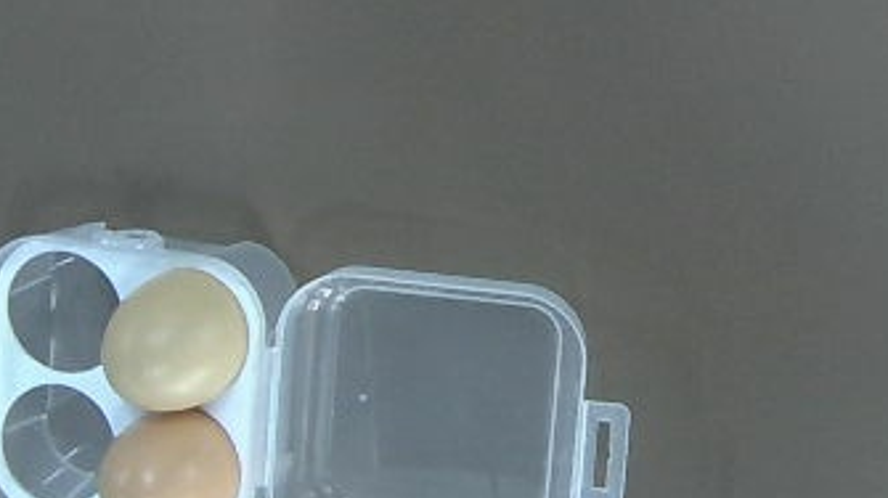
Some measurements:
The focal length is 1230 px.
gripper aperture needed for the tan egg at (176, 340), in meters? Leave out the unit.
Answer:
0.044
